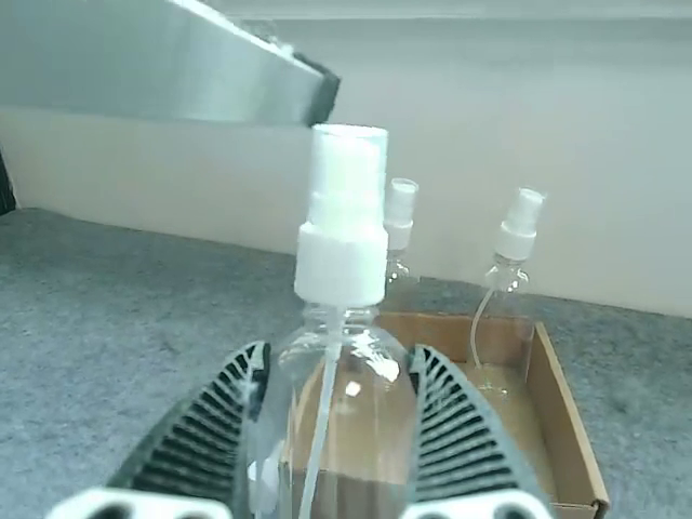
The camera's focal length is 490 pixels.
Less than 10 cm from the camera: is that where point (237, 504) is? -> Yes.
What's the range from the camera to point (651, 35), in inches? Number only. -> 14.1
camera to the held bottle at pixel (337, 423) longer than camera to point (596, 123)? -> No.
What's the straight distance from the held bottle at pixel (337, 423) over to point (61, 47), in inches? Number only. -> 3.4
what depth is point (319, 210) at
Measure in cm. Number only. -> 11.2
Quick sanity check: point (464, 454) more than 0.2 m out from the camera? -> No.
